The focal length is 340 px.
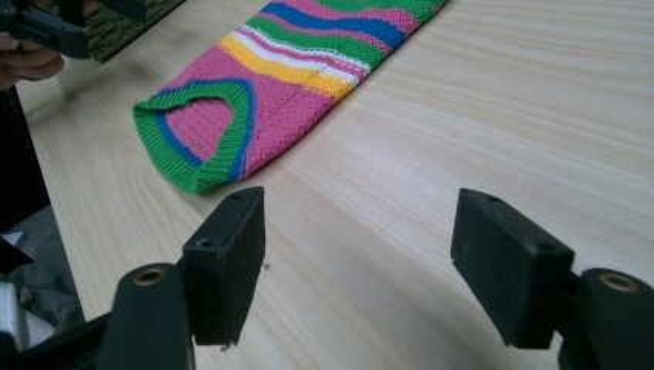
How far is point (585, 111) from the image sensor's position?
14.4cm

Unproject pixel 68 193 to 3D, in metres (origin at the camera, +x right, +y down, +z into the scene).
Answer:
(-0.204, 0.007, 0.263)

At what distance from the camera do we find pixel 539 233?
70mm

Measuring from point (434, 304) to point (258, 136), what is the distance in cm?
13.3

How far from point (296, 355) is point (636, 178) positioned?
0.143m

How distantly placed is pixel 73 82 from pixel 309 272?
43.5 centimetres

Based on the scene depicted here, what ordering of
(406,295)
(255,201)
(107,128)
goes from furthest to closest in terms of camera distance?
(107,128) → (406,295) → (255,201)

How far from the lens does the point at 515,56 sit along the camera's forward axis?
176mm

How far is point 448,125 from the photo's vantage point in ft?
0.546

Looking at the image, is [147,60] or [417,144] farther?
[147,60]

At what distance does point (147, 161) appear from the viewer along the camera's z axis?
24.8cm

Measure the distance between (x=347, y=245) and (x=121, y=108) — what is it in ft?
0.930

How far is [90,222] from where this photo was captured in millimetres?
230

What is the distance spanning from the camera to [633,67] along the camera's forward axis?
0.148 meters

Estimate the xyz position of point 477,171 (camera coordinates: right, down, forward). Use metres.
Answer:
(0.066, -0.006, 0.147)

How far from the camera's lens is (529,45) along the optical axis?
0.177 meters

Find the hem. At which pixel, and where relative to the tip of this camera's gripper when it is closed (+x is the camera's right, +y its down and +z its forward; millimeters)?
(204, 134), offset (-94, -42, 122)

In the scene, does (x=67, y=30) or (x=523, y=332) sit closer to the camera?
(x=523, y=332)
